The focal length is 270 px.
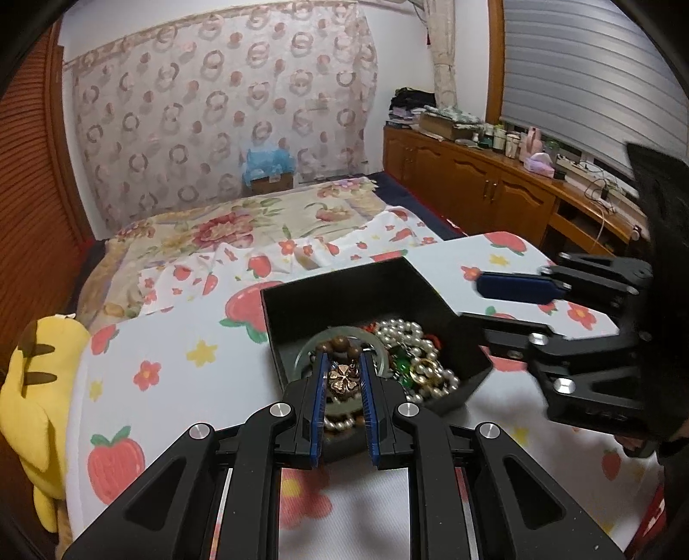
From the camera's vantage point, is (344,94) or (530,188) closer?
(530,188)

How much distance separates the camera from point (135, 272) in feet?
2.337

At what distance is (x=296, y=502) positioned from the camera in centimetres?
13.2

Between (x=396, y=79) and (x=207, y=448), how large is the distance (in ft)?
7.959

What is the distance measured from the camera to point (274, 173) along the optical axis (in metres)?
1.679

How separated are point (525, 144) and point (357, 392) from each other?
166.6 centimetres

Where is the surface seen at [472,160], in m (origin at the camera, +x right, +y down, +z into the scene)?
(0.741, -0.769, 1.261)

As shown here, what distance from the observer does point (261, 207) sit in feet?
3.619

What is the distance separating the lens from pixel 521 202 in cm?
106.0

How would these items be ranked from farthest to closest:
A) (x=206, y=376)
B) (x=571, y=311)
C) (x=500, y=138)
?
1. (x=500, y=138)
2. (x=571, y=311)
3. (x=206, y=376)

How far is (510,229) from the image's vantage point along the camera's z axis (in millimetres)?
1178

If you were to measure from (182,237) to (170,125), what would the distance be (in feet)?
3.526

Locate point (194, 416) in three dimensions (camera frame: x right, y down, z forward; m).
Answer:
(-0.121, 0.099, 0.173)

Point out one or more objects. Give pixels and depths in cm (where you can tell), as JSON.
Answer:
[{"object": "black box", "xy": [467, 345], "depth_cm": 16.8}, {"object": "gold ring", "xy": [426, 368]}, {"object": "small bronze clover charm", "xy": [343, 377], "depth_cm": 17.8}, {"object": "yellow plush toy", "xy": [35, 388]}, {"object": "worktop", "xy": [172, 388], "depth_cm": 18.9}]

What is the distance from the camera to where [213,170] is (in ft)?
5.264

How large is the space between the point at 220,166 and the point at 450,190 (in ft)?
5.258

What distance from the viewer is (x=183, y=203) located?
1639 millimetres

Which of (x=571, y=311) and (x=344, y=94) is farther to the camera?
(x=344, y=94)
